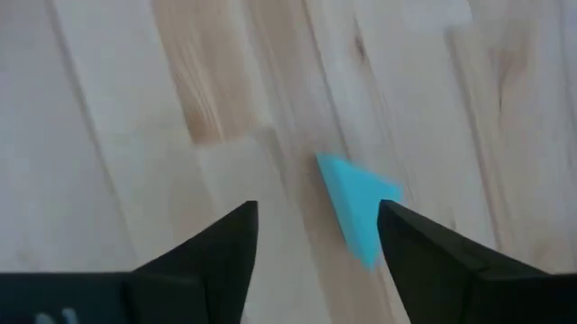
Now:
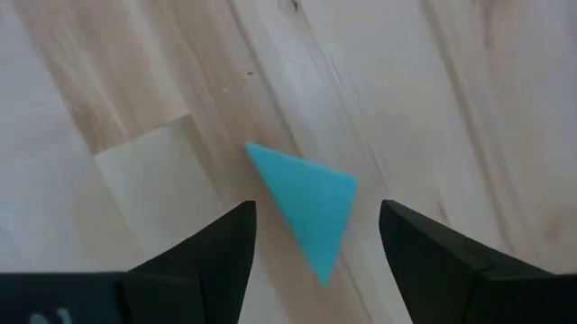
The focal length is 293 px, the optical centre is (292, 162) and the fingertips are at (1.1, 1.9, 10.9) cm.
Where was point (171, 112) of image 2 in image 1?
[260, 123]
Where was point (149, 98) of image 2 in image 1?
[244, 110]
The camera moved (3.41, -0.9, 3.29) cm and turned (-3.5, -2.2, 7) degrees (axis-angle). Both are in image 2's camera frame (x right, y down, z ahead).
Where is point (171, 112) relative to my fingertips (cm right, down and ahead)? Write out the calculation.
Same point in image 1: (260, 123)
Lens distortion: small
Corrected for the turn = (260, 123) rotated by (3.5, 2.2, -7) degrees = (265, 108)
Disparity in x = 265 − 171 = 94 px
Pixels from centre = 265 − 292 = -27 px
Depth = (focal length × move right − pixels from centre × move ahead) ÷ disparity = (293 × 3.41 − (-27) × 3.29) ÷ 94 = (999.13 − (-88.83)) ÷ 94 = 1087.96 ÷ 94 = 11.6 cm
Right of the camera = (x − centre x) × depth ÷ focal length = (171 − 292) × 11.6 ÷ 293 = -4.8 cm
Down from the camera = (y − centre y) × depth ÷ focal length = (112 − 162) × 11.6 ÷ 293 = -2.0 cm
Offset = (right, down, depth) − fingertips = (-4.8, -2.0, 11.6) − (1.1, 1.9, 10.9) = (-5.9, -3.9, 0.7) cm
Between the fingers? no
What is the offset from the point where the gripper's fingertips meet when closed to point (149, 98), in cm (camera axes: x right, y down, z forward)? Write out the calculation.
Same point in image 1: (244, 110)
Lens distortion: small
Corrected for the turn = (244, 110) rotated by (3.5, 2.2, -7) degrees = (248, 97)
Disparity in x = 248 − 149 = 99 px
Pixels from centre = 248 − 292 = -44 px
Depth = (focal length × move right − pixels from centre × move ahead) ÷ disparity = (293 × 3.41 − (-44) × 3.29) ÷ 99 = (999.13 − (-144.76)) ÷ 99 = 1143.89 ÷ 99 = 11.6 cm
Right of the camera = (x − centre x) × depth ÷ focal length = (149 − 292) × 11.6 ÷ 293 = -5.7 cm
Down from the camera = (y − centre y) × depth ÷ focal length = (98 − 162) × 11.6 ÷ 293 = -2.5 cm
Offset = (right, down, depth) − fingertips = (-5.7, -2.5, 11.6) − (1.1, 1.9, 10.9) = (-6.8, -4.4, 0.7) cm
Between the fingers? no
